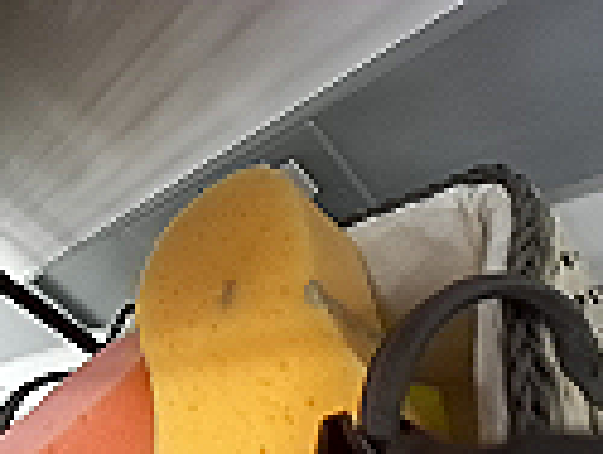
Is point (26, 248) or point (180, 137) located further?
point (26, 248)

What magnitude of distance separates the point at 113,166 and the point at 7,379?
1057 mm

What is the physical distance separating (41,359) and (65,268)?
1.559 ft

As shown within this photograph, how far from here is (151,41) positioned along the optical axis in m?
0.32

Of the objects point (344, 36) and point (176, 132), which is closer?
point (344, 36)

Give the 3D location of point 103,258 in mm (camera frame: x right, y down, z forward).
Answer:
(-251, 40, 525)

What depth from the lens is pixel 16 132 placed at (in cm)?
45.3

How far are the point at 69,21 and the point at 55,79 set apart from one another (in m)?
0.07

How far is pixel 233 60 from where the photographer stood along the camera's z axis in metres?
0.30

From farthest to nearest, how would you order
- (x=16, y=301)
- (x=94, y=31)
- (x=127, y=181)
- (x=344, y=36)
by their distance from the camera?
(x=16, y=301)
(x=127, y=181)
(x=94, y=31)
(x=344, y=36)

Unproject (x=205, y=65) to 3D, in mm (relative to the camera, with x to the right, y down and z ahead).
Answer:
(-72, -120, 312)

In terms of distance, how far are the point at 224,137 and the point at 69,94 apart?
0.17m

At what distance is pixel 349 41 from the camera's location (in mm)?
265

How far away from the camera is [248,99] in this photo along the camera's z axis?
0.32 meters

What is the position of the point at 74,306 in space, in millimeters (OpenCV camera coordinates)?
(-345, 121, 628)

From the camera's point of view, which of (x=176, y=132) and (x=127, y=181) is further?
(x=127, y=181)

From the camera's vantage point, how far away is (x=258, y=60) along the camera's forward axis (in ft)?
0.95

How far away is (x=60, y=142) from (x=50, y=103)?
0.152ft

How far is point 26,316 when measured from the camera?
0.73 metres

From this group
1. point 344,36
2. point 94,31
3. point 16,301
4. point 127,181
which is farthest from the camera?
point 16,301

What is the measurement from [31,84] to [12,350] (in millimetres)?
701

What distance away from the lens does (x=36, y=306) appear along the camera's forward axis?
600 millimetres

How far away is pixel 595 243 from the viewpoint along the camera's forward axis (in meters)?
0.31
